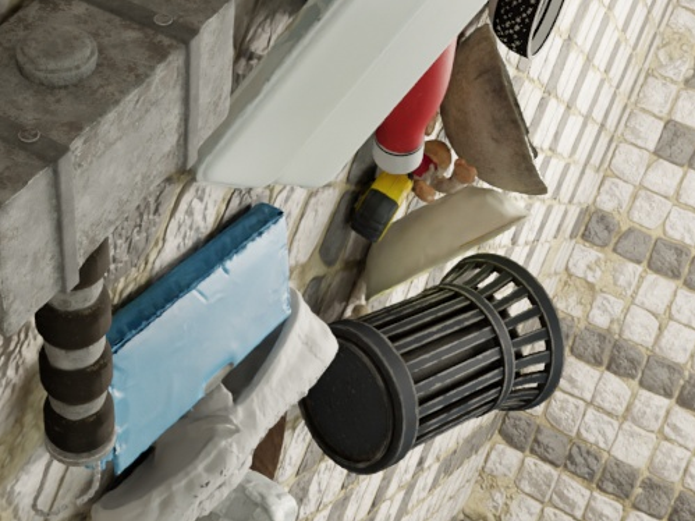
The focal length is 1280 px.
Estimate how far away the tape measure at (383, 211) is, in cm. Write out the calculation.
Endpoints: (406, 174), (362, 238)
Physical size ≈ 7.1 cm
Size in pixels = √((406 - 362)² + (238 - 174)²) = 78 px
Distance = focal length · physical size / size in pixels = 1280 · 7.1 / 78 = 116.5 cm
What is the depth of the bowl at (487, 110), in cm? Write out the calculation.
Endpoints: (477, 24), (535, 195)
Physical size ≈ 18.0 cm
Size in pixels = √((535 - 477)² + (195 - 24)²) = 181 px
Distance = focal length · physical size / size in pixels = 1280 · 18.0 / 181 = 127.3 cm
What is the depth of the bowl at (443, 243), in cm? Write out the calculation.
Endpoints: (365, 277), (525, 201)
Physical size ≈ 17.7 cm
Size in pixels = √((525 - 365)² + (277 - 201)²) = 177 px
Distance = focal length · physical size / size in pixels = 1280 · 17.7 / 177 = 128.0 cm
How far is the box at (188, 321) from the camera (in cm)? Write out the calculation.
Endpoints: (278, 209), (114, 472)
Physical size ≈ 20.6 cm
Size in pixels = √((278 - 114)² + (472 - 209)²) = 310 px
Distance = focal length · physical size / size in pixels = 1280 · 20.6 / 310 = 85.1 cm
